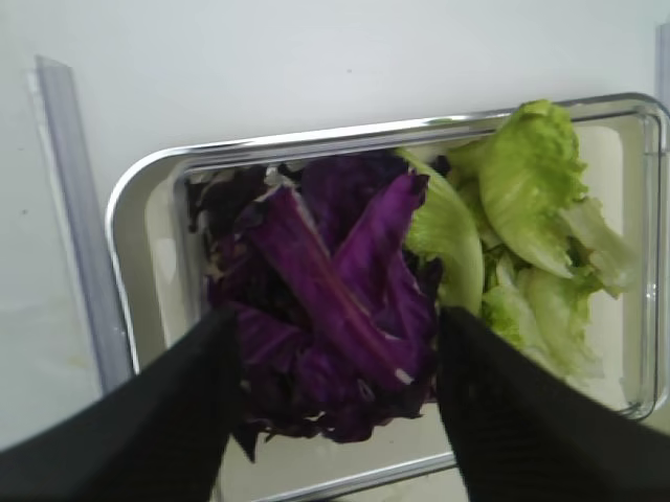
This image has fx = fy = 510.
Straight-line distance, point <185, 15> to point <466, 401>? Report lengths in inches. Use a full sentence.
The distance from point <185, 15> to point <466, 401> is 7 in.
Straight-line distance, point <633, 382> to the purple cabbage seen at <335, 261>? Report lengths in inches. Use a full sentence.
The distance from point <633, 382> to the purple cabbage seen at <335, 261> is 8 in.
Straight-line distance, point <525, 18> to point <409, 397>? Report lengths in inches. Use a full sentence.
The distance from point <525, 18> to point <409, 397> is 7 in.
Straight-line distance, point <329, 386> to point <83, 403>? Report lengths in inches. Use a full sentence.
The distance from point <329, 386> to point <83, 403> is 4 in.
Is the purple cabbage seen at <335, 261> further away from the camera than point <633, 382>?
no
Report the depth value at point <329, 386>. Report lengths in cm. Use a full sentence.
The range from the camera to point <329, 386> is 21 cm.
